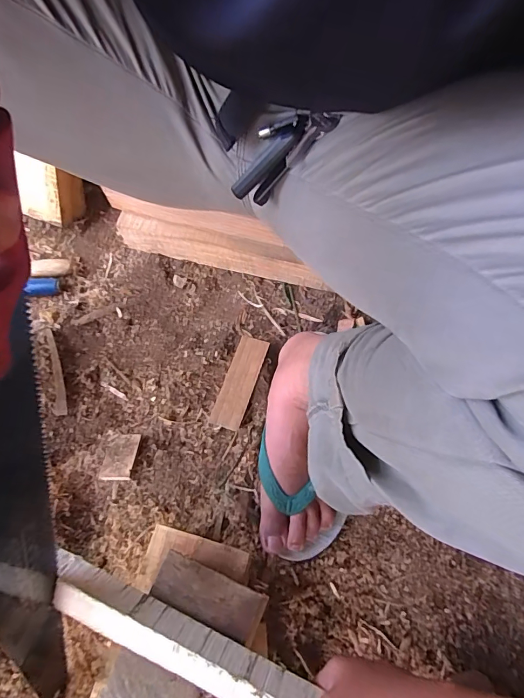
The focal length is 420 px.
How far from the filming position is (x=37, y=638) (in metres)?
0.387

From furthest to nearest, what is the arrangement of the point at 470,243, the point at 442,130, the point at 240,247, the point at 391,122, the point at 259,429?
the point at 240,247
the point at 259,429
the point at 391,122
the point at 442,130
the point at 470,243

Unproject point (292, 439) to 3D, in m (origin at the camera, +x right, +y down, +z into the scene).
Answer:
(0.031, 0.095, 0.445)

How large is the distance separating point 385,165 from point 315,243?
73mm

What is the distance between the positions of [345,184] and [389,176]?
4.0 cm

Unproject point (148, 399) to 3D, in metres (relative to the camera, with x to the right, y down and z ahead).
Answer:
(-0.148, 0.066, 0.538)

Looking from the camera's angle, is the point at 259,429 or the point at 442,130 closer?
the point at 442,130

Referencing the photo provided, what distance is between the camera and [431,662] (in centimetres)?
40.7

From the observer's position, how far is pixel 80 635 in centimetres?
39.3

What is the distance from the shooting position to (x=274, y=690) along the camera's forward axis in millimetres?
276

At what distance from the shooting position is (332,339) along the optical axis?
1.251ft

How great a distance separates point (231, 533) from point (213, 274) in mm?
354

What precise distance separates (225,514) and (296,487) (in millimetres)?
88

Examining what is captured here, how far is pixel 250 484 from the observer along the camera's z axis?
1.559 feet

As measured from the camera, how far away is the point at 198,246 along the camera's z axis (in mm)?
576

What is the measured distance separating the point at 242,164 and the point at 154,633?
36.9cm

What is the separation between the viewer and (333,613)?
0.427m

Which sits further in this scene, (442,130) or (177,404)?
(177,404)

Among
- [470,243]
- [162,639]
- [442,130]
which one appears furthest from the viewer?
[162,639]

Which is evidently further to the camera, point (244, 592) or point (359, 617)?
point (359, 617)

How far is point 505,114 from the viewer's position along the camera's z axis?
187 millimetres

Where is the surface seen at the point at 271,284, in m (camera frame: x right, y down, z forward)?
(0.012, -0.094, 0.611)

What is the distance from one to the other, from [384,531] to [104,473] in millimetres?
318
